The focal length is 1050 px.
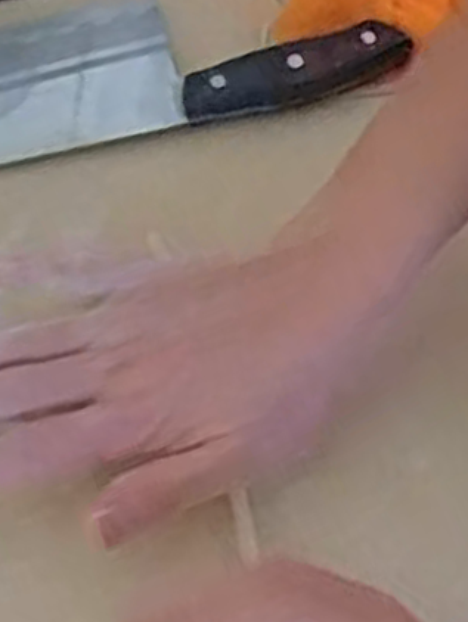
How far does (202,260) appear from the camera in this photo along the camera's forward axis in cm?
42.0

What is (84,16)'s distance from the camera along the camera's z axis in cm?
50.9

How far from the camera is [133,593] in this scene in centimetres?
39.7

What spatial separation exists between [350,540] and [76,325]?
12.9 cm

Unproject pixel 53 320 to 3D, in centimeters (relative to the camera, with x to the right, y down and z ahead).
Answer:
(-6.9, 0.3, 40.7)

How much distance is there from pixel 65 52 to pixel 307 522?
251mm

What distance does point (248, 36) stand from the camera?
50.8cm

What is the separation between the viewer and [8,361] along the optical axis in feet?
1.30

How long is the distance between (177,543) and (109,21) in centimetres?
25.3

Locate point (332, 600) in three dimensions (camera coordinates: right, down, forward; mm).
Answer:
(30, 87, 336)

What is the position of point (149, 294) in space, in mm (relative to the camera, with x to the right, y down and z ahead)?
(-32, -7, 405)

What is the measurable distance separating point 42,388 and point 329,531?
11.6 cm

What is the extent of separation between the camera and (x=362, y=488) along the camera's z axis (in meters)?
0.40

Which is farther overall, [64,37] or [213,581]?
[64,37]

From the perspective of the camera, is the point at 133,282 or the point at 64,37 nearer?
the point at 133,282

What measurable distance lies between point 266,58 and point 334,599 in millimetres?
257

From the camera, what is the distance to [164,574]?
39.7 centimetres

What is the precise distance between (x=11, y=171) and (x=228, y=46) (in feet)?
0.39

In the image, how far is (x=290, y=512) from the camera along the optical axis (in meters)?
0.39

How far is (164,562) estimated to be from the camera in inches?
15.69
